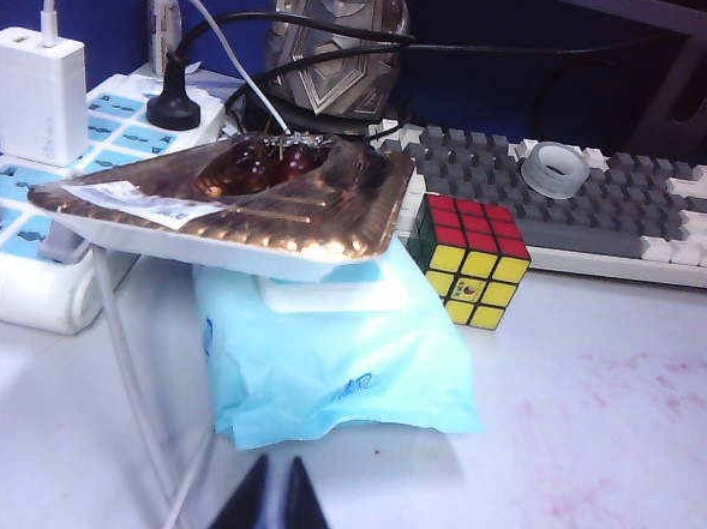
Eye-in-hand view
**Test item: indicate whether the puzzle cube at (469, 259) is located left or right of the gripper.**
Right.

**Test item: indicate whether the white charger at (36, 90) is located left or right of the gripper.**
Left.

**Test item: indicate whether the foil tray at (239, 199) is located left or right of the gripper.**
Left.

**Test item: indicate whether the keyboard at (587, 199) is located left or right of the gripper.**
Right.

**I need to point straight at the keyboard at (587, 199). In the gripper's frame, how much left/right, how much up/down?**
8.0 inches right and 3.9 inches down.

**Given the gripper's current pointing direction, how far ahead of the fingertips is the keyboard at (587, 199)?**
Approximately 12.8 inches.

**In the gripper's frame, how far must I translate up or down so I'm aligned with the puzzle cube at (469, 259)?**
3.1 inches down.

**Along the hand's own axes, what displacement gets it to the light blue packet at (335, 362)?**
0.4 inches right, 3.0 inches down and 4.4 inches forward.

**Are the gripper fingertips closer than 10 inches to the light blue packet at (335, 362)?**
Yep.

